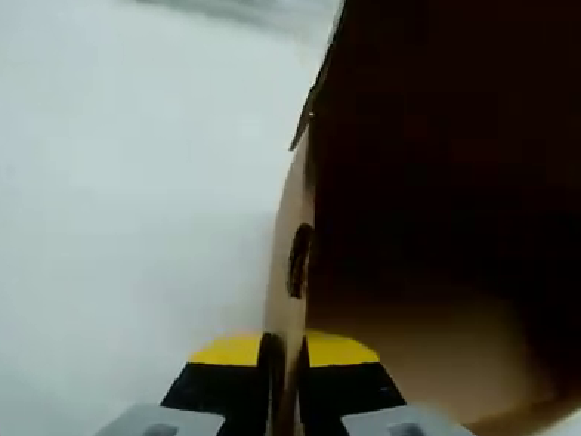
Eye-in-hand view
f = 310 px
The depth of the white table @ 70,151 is 20.7 cm.
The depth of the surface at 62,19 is 32.0 cm.
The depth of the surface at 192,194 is 21.3 cm.
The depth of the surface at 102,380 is 13.7 cm.
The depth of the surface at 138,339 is 15.5 cm.
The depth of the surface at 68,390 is 12.7 cm.
